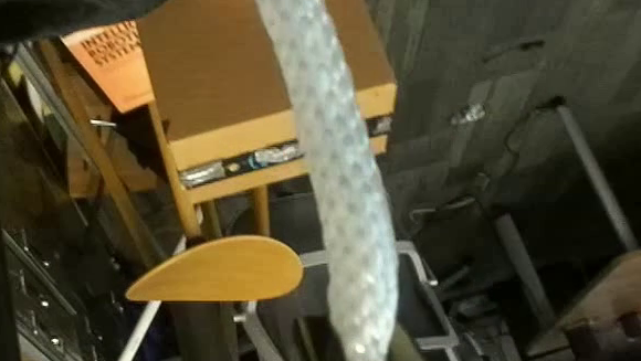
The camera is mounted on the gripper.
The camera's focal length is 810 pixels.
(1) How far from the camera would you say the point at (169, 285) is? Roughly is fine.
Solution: 5 ft
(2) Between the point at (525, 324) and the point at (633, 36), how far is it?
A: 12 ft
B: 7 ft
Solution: B
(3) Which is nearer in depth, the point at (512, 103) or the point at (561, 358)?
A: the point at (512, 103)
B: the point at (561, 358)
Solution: A
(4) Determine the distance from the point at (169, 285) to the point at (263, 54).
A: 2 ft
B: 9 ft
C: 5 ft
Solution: A
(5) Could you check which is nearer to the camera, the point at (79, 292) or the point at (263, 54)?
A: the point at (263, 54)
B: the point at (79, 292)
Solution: A
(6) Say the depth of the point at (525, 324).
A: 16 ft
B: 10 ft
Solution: A
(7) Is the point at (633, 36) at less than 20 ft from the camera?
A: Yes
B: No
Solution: A
